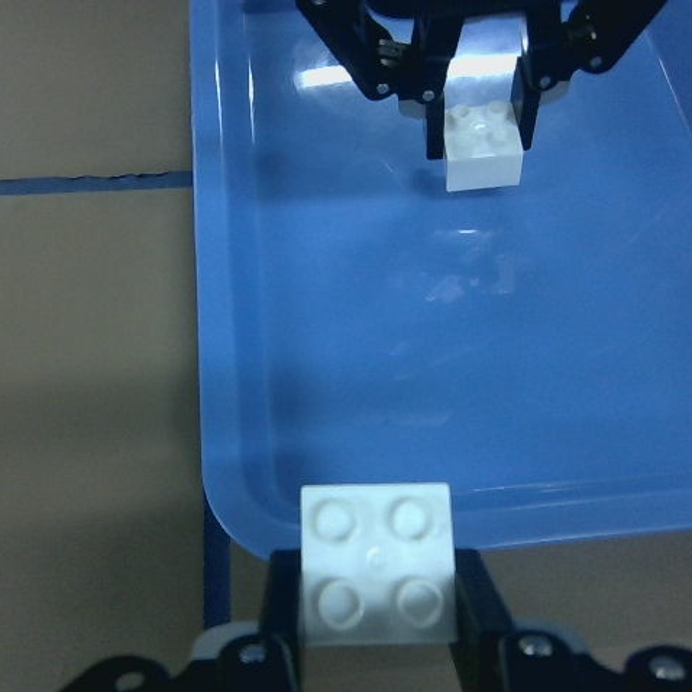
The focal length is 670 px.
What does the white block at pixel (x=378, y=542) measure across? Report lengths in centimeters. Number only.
3

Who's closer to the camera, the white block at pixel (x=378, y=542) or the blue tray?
white block

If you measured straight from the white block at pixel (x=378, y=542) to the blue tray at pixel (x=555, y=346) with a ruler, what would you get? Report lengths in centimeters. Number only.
19

